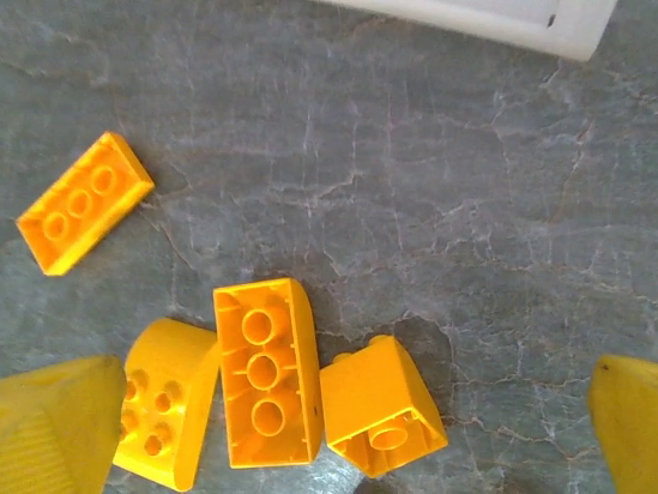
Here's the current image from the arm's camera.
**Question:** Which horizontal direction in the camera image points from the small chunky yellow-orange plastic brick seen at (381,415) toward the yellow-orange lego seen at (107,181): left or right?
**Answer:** Left

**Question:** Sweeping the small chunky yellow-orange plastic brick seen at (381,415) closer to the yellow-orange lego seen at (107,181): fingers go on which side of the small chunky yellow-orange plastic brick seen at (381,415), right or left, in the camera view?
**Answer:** Right

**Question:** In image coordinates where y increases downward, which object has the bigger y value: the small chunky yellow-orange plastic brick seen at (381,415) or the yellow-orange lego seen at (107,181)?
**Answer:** The small chunky yellow-orange plastic brick

